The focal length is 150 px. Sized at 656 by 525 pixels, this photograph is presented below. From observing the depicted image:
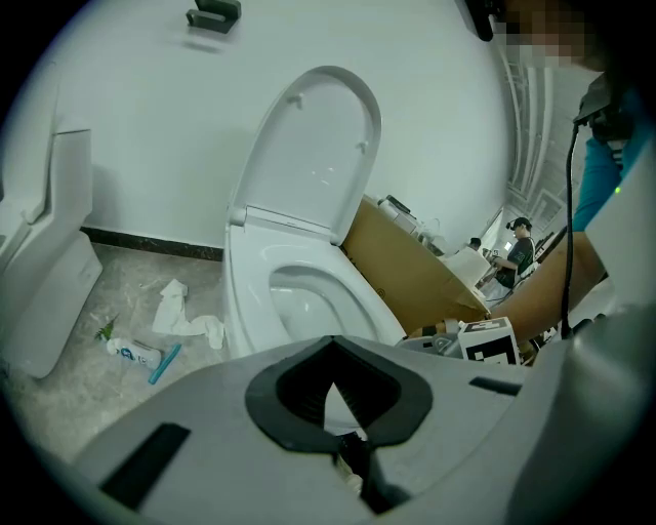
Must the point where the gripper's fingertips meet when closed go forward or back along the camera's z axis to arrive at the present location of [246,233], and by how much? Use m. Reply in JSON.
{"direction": "forward", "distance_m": 0.254}

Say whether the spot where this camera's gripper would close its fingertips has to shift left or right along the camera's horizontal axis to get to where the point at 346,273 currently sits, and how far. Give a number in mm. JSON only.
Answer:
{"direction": "right", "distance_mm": 48}

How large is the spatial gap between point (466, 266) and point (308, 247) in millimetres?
489

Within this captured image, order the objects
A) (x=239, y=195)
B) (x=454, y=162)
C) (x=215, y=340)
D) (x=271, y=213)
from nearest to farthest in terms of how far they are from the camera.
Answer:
(x=239, y=195) < (x=271, y=213) < (x=215, y=340) < (x=454, y=162)

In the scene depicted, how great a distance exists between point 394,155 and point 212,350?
1.30m

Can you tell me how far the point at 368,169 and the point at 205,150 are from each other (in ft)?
2.10

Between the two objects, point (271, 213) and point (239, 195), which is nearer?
point (239, 195)

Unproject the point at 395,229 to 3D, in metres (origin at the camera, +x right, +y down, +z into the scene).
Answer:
(0.208, -0.098, 0.461)

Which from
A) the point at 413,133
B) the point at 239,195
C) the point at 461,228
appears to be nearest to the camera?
the point at 239,195

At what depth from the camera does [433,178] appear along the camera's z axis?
3.272 feet

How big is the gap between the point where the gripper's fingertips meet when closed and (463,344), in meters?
0.15

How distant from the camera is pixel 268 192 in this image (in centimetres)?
40.3

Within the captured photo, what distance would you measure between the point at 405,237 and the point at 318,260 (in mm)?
270

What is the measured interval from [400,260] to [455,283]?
164 millimetres

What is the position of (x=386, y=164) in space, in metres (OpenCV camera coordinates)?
(0.337, -0.561, 0.790)

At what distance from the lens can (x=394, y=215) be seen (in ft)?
2.23

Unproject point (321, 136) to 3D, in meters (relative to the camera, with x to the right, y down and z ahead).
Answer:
(-0.023, -0.365, 0.386)

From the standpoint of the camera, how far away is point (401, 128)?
2.151ft

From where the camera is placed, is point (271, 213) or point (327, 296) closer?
point (271, 213)

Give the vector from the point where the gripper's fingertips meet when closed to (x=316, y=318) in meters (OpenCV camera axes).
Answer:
(-0.052, 0.145, 0.396)

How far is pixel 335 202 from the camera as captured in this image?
20.91 inches

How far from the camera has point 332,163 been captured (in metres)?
0.45

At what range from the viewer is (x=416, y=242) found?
40.3cm

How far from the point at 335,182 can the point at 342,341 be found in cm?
50.7

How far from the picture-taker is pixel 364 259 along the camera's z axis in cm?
52.9

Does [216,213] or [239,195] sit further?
[216,213]

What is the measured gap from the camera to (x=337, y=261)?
1.657 ft
